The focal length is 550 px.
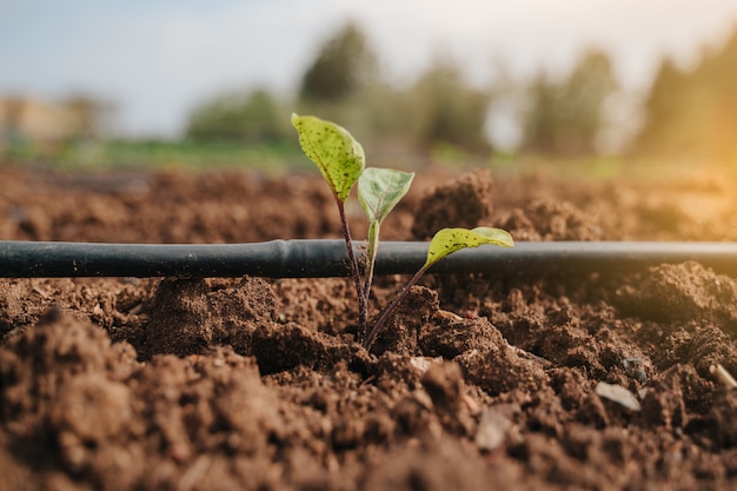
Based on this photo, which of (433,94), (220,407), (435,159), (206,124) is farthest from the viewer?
(206,124)

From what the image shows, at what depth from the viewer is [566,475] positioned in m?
0.92

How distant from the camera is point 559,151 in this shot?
29.7 metres

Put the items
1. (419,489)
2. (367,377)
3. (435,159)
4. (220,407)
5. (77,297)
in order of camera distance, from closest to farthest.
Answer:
(419,489)
(220,407)
(367,377)
(77,297)
(435,159)

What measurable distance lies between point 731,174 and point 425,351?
7.00 meters

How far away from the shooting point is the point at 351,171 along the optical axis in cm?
129

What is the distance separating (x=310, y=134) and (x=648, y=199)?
344 centimetres

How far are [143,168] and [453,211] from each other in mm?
10947

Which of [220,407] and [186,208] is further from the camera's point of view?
[186,208]

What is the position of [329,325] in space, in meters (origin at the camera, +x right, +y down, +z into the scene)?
(-0.12, 0.24, 1.67)

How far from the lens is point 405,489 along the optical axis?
804mm

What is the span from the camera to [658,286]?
66.6 inches

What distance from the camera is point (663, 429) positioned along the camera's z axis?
1125 mm

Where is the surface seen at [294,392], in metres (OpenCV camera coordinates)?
(-0.15, 0.31, 1.17)

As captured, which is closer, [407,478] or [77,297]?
[407,478]

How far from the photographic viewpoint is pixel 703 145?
34.0 metres

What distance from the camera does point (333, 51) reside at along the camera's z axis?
41438 millimetres

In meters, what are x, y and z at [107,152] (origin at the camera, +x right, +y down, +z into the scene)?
(-7.43, -2.65, 15.79)

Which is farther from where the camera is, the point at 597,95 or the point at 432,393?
the point at 597,95

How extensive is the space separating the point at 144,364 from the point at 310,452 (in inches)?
17.2

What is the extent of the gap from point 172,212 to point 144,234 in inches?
33.0

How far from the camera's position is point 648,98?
40.0 m

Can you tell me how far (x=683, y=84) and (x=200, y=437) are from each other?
1730 inches
